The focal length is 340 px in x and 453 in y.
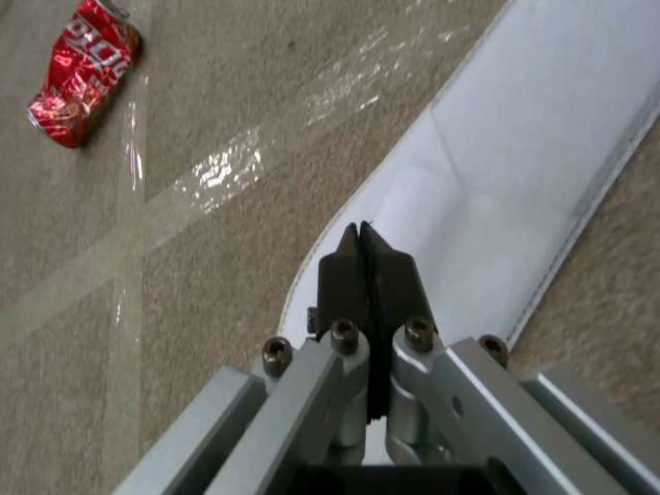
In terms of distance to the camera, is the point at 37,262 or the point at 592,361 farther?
the point at 37,262

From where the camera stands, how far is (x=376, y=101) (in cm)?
21.9

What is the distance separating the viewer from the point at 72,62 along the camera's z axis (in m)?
0.378

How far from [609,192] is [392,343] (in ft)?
0.422

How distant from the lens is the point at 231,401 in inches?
2.82

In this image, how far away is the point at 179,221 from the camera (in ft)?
0.935

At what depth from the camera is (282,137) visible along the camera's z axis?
0.824 feet

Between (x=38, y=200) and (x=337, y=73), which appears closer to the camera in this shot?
(x=337, y=73)

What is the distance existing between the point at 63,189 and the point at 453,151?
0.440 meters

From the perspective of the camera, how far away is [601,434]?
6.2 cm

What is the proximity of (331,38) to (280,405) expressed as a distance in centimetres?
23.1

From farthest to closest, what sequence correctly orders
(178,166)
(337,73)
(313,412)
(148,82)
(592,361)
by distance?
(148,82) > (178,166) > (337,73) > (592,361) > (313,412)

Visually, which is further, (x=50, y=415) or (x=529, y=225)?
(x=50, y=415)

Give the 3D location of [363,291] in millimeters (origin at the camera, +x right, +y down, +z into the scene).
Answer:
(11, 11, 107)

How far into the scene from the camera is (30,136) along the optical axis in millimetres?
479

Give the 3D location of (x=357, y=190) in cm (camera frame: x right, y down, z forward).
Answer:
(1.7, -2.7, 20.9)

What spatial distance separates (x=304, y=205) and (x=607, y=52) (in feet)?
0.563

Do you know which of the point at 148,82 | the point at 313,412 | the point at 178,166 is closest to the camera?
the point at 313,412

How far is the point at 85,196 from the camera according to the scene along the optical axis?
368mm

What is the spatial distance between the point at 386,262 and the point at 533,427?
63 millimetres

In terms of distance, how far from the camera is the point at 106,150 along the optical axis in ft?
1.214

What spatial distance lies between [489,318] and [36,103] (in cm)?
48.0

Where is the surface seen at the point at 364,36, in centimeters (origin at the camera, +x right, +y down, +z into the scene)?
(2.4, -11.2, 23.6)
